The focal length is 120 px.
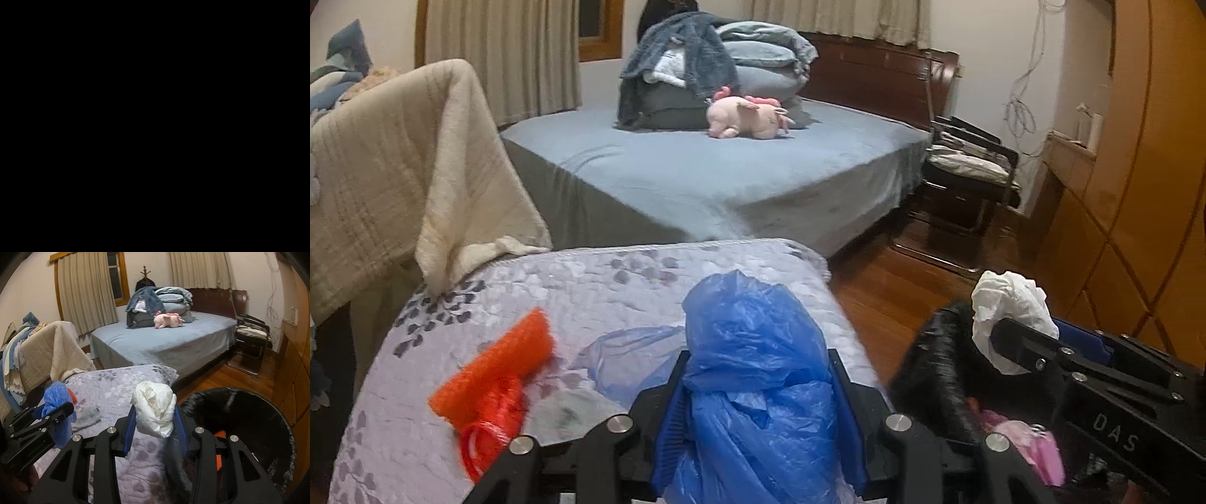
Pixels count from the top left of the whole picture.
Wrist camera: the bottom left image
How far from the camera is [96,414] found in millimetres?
278

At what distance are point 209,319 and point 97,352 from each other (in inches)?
71.05

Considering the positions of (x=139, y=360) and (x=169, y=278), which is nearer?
(x=139, y=360)

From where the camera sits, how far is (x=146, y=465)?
179mm

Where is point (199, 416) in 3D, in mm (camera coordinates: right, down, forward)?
(103, 88, 257)

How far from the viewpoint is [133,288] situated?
2194 mm

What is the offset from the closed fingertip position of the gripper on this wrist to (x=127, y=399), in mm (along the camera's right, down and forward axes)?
(-82, 23, 204)

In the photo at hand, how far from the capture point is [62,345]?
1.473ft

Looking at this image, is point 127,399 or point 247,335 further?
point 247,335

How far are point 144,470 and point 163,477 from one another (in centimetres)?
3.9

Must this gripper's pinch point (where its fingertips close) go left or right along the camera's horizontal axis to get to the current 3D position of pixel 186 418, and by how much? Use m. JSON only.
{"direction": "right", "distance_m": 0.024}

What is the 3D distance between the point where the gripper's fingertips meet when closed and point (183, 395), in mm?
898

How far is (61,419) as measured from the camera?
0.108 metres

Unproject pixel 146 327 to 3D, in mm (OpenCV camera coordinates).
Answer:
(-118, -636, 1357)

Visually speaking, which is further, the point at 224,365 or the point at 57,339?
the point at 224,365

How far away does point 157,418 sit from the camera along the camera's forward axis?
0.324ft

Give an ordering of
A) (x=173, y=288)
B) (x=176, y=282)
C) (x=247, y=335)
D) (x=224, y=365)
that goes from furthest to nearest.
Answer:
(x=176, y=282), (x=224, y=365), (x=173, y=288), (x=247, y=335)

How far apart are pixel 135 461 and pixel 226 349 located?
1.511 metres

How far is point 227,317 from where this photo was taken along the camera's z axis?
1.647 m

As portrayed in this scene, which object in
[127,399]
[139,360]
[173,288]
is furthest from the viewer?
[173,288]

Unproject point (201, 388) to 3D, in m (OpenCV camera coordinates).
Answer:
(0.420, 0.082, 1.037)

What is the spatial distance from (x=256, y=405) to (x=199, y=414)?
196 mm

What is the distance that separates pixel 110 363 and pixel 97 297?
5.853 ft

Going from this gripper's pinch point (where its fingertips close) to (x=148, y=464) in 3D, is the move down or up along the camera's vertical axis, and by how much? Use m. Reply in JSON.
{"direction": "down", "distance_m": 0.124}

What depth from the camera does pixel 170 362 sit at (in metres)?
0.803

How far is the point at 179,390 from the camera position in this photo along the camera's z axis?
3.428ft

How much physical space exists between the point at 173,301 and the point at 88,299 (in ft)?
5.913
